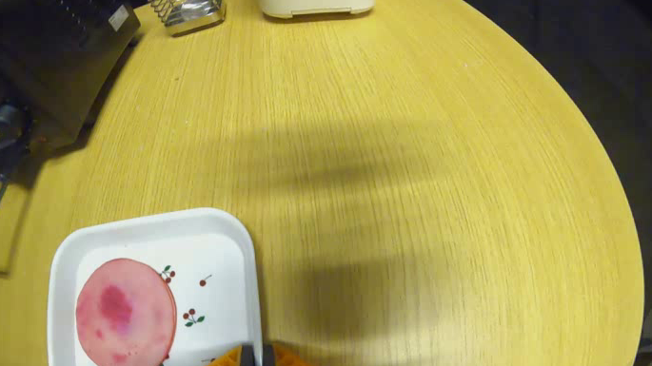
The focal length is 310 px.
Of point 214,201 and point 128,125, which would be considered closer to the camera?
point 214,201

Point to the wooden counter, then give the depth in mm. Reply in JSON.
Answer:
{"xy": [425, 183], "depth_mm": 192}

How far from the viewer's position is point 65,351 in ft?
0.40

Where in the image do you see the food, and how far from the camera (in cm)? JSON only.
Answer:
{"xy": [126, 317], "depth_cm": 14.4}

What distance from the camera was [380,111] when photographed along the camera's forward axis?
22.2 cm

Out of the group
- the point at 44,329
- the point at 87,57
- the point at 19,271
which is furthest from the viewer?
the point at 87,57

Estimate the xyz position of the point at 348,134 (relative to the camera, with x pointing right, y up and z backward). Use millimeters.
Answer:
(16, 38, -212)

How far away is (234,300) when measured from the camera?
154mm

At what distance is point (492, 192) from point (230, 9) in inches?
14.70

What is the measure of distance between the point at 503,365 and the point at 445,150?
0.16m

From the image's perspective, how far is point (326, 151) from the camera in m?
0.21

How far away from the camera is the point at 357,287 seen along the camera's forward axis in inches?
6.31

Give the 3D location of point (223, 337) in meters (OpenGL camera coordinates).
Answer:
(-0.053, -0.096, -0.143)

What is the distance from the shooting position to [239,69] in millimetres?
257

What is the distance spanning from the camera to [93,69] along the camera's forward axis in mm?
240

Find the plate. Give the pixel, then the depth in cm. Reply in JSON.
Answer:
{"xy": [64, 316], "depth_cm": 13.5}

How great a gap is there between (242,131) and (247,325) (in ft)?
0.49

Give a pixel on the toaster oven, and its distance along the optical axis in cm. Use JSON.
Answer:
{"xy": [26, 68], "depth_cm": 14.4}

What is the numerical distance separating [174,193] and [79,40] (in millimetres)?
229

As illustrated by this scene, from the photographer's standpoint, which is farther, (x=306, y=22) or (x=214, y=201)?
(x=306, y=22)

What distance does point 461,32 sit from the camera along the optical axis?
0.29 metres
